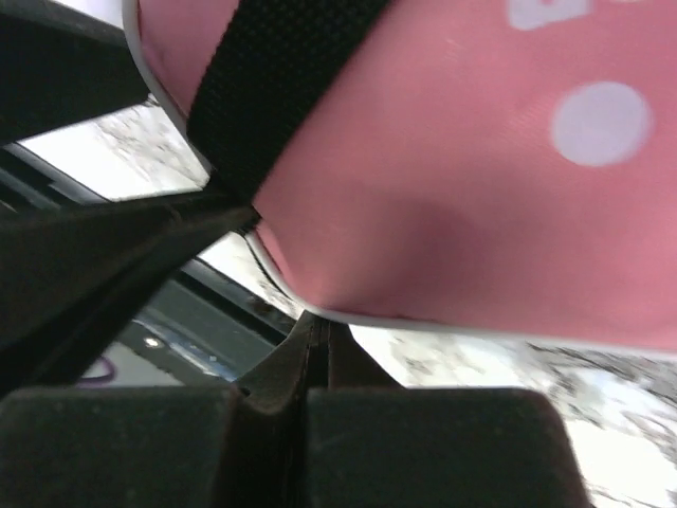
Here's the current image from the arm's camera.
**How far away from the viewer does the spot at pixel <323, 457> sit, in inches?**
About 1.2 in

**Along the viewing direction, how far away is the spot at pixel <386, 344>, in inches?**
About 6.4 in

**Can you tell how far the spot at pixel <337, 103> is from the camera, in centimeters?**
About 7.1 cm

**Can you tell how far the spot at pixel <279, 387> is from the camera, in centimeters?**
About 7.6 cm

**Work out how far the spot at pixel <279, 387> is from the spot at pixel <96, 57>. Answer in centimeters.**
About 8.2 cm

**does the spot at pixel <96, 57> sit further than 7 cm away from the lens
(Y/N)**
Y

